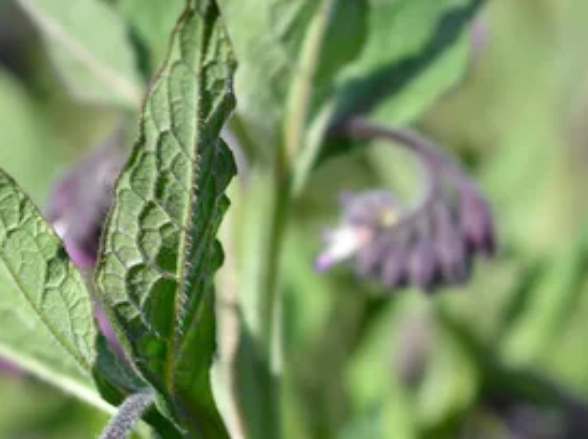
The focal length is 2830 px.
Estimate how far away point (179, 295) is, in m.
0.471
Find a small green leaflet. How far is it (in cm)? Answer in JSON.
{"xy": [175, 207], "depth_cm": 46.6}
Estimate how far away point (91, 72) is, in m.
0.607
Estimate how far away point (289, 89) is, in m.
0.565
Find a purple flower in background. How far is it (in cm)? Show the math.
Position in the image: (412, 229)
Endpoints: (324, 235), (490, 211)
Apparent size = √((490 − 324)² + (235 − 211)²) = 168 px
True size ≈ 3.6 cm
Depth = focal length × true size / apparent size = 2830 × 3.6 / 168 = 60.6 cm
